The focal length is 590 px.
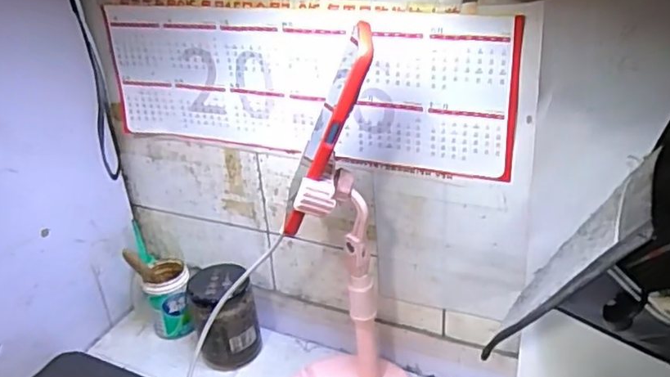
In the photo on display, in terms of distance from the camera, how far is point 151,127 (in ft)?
2.173

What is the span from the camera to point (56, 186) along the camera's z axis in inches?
24.86

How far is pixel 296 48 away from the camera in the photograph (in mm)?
534

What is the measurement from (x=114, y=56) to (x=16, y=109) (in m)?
0.113

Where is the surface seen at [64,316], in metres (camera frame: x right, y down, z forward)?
(-0.306, 0.144, 0.667)

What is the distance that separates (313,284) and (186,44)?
293mm

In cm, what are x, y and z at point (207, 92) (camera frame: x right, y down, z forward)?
(-13.1, -9.9, 60.6)

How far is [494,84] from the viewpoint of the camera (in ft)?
1.527

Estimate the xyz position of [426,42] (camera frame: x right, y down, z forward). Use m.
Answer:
(0.074, -0.118, 0.477)

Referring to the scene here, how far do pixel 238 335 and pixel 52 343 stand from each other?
0.214 metres

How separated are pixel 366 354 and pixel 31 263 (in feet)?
1.177

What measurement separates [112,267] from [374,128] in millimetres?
386

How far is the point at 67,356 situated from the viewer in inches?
26.08

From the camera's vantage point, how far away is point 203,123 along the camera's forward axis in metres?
0.629

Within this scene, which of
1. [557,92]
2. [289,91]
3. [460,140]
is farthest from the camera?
[289,91]

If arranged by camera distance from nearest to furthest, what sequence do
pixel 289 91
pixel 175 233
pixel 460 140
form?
1. pixel 460 140
2. pixel 289 91
3. pixel 175 233

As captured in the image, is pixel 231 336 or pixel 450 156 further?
pixel 231 336

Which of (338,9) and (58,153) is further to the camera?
(58,153)

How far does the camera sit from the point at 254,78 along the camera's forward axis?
572 millimetres

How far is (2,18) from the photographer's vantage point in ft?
1.770

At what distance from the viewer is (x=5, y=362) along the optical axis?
0.606m

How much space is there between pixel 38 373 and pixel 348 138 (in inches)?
16.81
